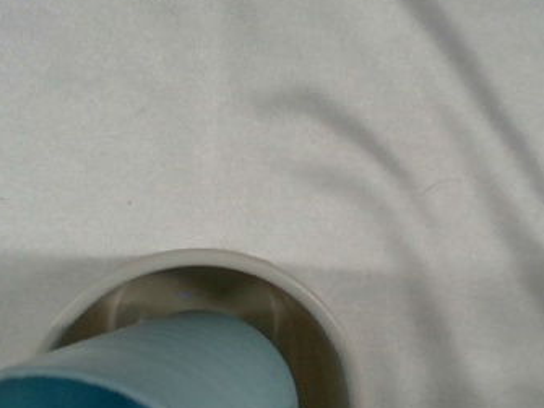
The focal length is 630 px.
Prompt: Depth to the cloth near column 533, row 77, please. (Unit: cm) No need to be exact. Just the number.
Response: 28

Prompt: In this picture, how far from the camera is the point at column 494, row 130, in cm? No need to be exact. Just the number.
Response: 27

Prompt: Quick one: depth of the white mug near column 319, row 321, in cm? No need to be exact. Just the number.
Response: 25

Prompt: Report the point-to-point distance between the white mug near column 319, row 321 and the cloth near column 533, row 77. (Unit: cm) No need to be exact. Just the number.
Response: 15

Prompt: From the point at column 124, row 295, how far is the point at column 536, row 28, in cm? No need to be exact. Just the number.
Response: 21

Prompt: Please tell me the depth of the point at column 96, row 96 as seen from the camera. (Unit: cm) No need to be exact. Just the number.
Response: 25

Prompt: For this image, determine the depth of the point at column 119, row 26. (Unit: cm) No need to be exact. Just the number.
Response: 26

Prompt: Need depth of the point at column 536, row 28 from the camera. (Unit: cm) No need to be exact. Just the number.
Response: 28

